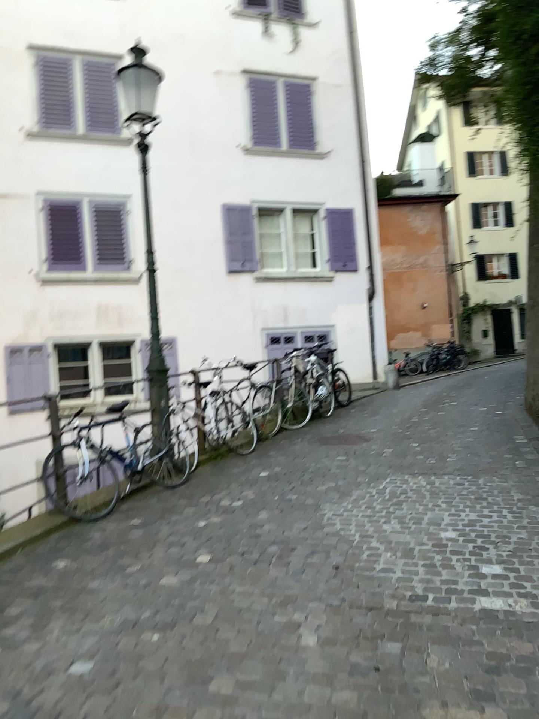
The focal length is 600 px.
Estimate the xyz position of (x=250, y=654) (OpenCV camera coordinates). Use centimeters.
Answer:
(-8, 125, 249)

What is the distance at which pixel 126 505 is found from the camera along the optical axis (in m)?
4.75

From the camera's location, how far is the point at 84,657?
99.6 inches

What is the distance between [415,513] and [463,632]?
156 cm

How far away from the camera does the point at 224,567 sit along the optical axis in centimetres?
343

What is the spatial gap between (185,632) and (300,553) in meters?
1.04

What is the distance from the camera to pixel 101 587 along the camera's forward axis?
10.6 ft

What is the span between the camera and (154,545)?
386 cm

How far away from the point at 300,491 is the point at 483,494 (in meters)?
1.40

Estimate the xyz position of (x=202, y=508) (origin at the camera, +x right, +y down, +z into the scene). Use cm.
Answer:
(-51, 120, 459)

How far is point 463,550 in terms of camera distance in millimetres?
3477

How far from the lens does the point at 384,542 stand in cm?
368

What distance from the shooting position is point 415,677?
7.50 ft

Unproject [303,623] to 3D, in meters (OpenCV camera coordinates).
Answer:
(0.16, 1.23, 2.73)

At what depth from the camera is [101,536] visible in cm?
407
